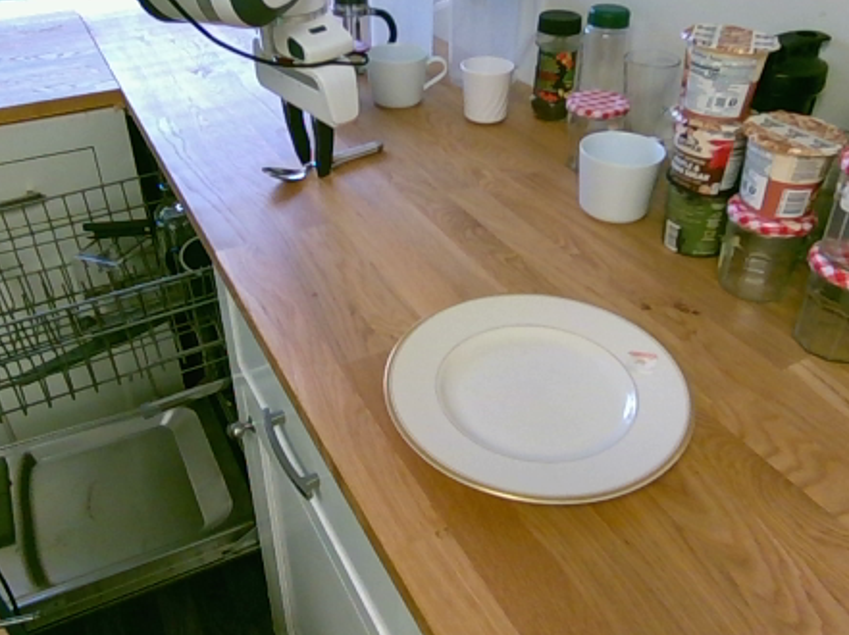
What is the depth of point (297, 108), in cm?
98.9
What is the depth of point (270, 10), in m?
0.780
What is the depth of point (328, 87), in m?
0.860
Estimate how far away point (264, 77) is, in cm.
99.8
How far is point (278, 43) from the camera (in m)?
0.872
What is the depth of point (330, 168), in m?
0.987
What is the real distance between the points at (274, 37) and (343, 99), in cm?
10.8
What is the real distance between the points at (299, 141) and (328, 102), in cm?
15.7
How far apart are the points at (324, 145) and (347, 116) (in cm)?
8.1
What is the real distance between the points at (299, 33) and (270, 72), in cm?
13.0
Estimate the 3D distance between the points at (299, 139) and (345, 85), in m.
0.165
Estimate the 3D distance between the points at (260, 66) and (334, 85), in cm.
18.1
